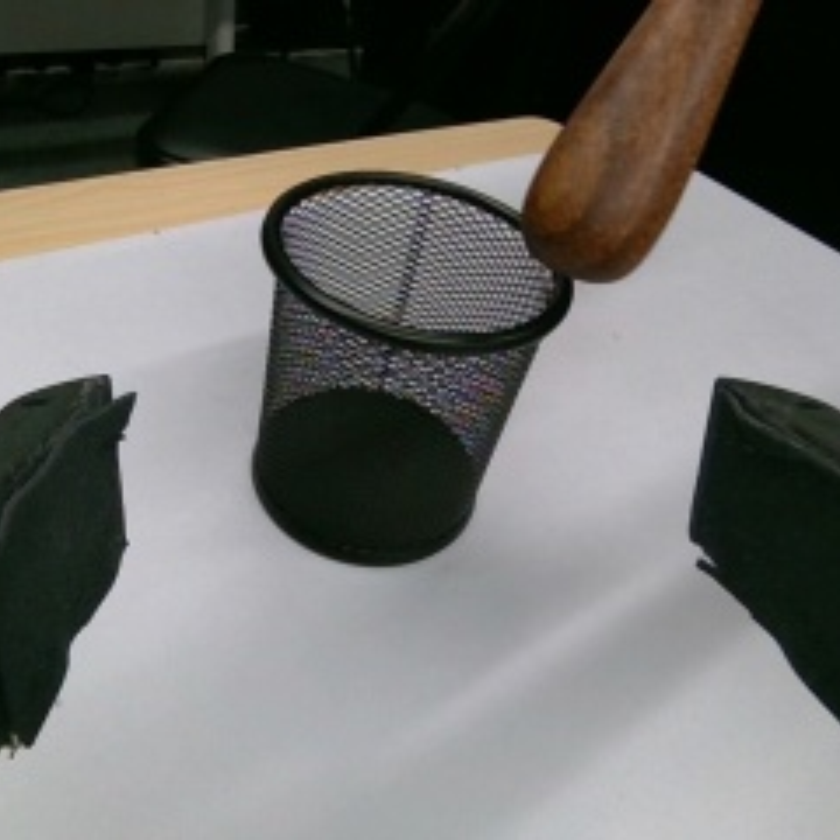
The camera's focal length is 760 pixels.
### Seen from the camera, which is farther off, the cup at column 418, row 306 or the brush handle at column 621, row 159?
The cup.

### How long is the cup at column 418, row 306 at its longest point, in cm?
12.9 centimetres.

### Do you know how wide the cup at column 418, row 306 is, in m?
0.076 metres.

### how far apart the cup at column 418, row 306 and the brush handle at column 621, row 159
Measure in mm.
125 millimetres.

